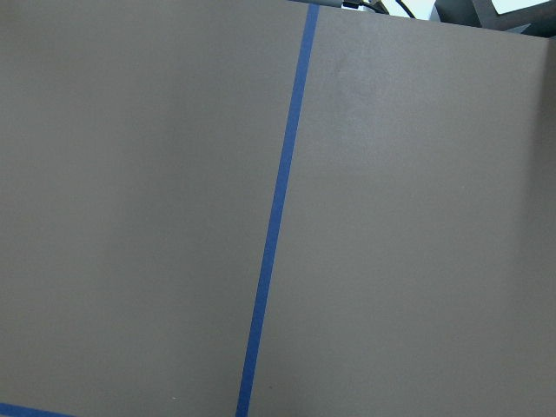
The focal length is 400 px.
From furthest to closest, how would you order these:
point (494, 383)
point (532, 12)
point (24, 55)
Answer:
point (532, 12)
point (24, 55)
point (494, 383)

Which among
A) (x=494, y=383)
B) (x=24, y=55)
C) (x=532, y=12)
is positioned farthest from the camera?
(x=532, y=12)

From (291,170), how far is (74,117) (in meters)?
0.20

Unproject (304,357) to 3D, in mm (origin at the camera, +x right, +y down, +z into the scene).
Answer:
(22, 129, 344)

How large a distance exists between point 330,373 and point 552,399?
0.19m

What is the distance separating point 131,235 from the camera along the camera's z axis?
0.35 meters

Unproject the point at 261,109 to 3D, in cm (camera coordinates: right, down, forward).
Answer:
(-1.6, -8.9, 36.4)

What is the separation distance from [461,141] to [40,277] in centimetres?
39.4

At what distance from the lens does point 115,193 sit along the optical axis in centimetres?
35.9

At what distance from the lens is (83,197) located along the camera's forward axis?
14.14 inches

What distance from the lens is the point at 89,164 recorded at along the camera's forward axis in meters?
0.36

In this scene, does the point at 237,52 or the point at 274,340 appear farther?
the point at 237,52

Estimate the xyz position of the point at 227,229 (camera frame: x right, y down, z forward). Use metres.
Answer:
(-0.045, 0.020, 0.355)

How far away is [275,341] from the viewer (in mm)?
346

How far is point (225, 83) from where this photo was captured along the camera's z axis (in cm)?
36.7

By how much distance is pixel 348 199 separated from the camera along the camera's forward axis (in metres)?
0.36

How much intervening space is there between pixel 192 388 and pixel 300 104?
26.7 centimetres

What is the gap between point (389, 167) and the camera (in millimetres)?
358

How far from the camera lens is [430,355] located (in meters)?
0.34

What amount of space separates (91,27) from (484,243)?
0.41m

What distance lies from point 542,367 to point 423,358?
10.2 centimetres

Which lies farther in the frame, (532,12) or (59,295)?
(532,12)

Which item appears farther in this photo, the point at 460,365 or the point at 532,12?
the point at 532,12
